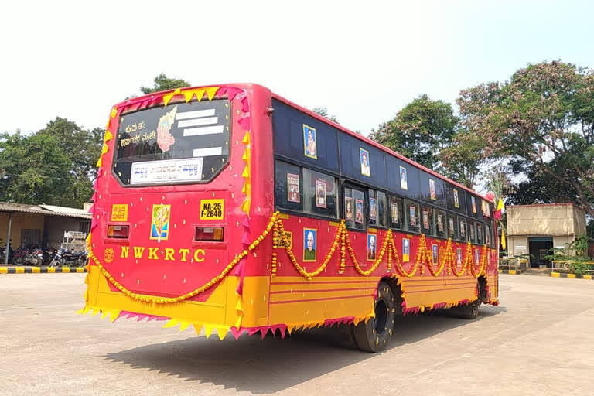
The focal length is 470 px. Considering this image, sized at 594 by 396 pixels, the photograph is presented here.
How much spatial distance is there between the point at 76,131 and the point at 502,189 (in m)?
38.1

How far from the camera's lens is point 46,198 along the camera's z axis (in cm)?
3597

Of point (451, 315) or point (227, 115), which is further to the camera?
point (451, 315)

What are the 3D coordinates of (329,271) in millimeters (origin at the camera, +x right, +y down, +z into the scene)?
(409, 920, 5801)

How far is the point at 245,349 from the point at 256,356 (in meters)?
0.45

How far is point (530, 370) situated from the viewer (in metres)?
5.89

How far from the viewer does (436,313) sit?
1227 centimetres

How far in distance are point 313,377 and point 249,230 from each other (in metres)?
2.03

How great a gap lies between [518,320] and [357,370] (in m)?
6.69

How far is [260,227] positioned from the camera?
15.3ft

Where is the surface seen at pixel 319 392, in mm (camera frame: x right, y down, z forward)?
(225, 1986, 4754)

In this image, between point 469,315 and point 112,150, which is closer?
point 112,150

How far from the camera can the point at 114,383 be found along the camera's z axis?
4.75 metres

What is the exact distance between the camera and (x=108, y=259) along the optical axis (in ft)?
18.1

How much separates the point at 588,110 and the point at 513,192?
833cm

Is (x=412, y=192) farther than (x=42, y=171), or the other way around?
(x=42, y=171)

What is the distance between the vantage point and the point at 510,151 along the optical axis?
107 ft

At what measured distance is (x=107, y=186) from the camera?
5773 mm

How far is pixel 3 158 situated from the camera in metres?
34.5

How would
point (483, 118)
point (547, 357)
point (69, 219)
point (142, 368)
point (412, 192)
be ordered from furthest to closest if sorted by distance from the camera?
point (483, 118)
point (69, 219)
point (412, 192)
point (547, 357)
point (142, 368)

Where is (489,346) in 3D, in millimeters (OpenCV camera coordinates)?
(3149, 2426, 7629)

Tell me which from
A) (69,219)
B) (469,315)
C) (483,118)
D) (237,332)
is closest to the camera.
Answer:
(237,332)

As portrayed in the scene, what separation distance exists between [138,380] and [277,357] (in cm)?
204
